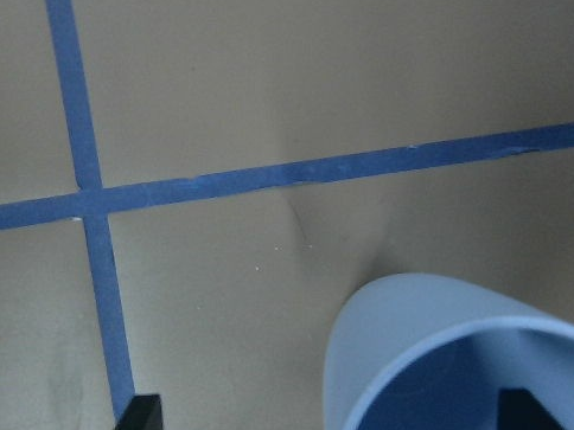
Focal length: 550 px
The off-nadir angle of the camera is 6°.
